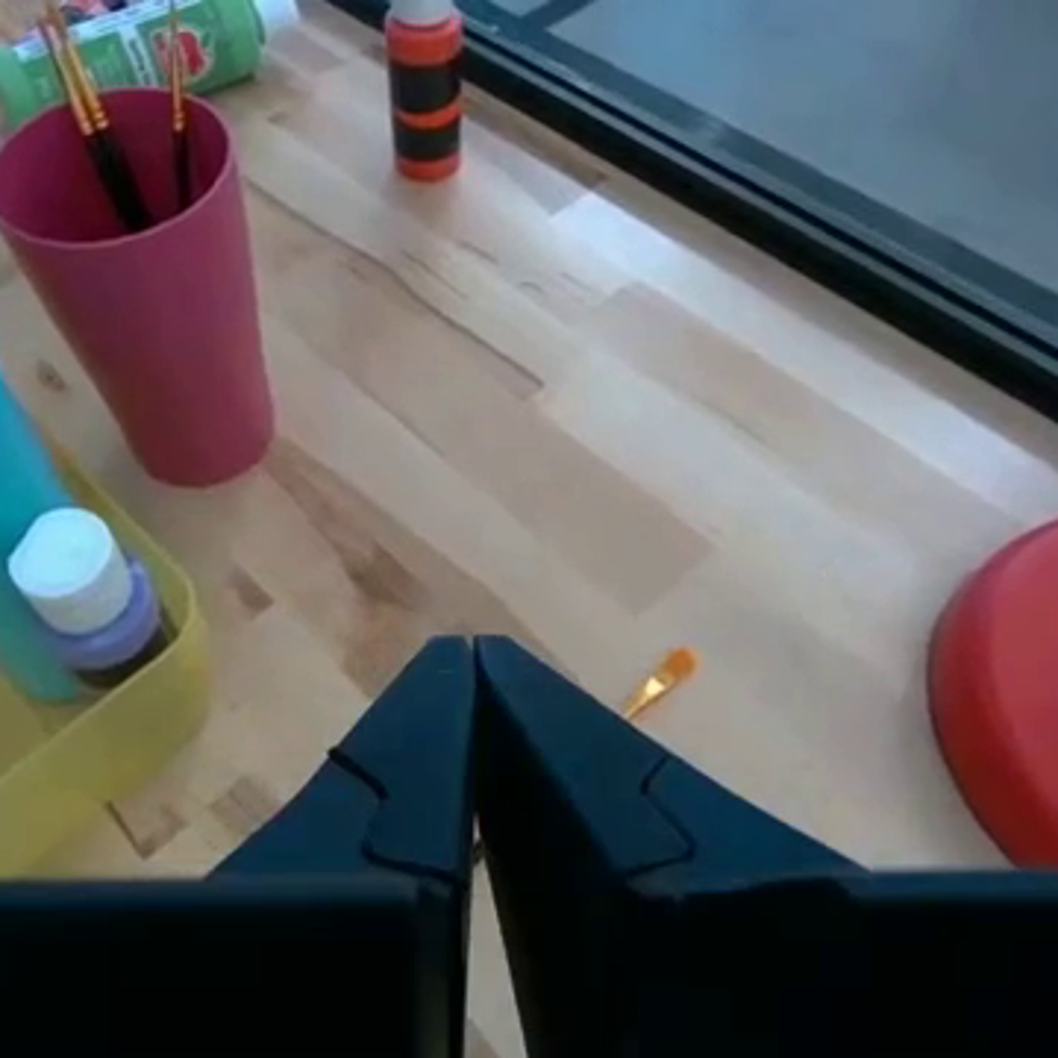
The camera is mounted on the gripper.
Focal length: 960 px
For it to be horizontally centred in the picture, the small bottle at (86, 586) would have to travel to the right.
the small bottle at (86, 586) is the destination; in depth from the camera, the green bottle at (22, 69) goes closer
